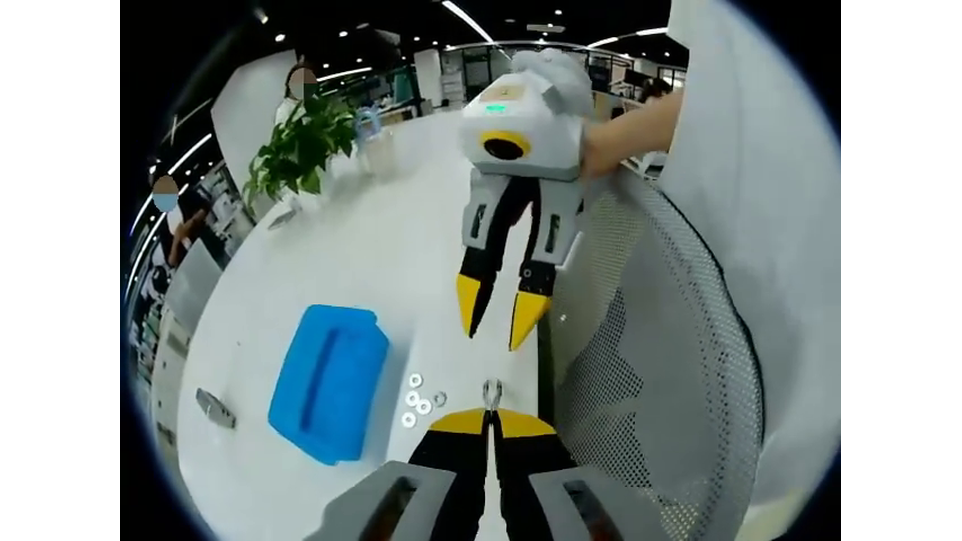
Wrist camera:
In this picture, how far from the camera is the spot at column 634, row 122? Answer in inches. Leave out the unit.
6.1
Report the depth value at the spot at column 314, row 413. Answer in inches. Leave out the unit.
8.0
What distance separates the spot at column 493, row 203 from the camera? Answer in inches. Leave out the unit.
6.6
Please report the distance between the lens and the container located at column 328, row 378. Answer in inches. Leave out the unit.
9.2
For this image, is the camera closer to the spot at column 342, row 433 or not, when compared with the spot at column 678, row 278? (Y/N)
N
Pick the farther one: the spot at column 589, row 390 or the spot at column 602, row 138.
spot at column 589, row 390
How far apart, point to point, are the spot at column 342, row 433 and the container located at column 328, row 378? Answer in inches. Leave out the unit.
3.0
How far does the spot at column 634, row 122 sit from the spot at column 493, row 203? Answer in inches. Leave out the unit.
6.7
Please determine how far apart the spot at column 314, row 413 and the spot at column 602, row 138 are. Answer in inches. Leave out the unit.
16.8
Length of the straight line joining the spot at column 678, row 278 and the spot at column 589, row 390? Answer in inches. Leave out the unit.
5.7
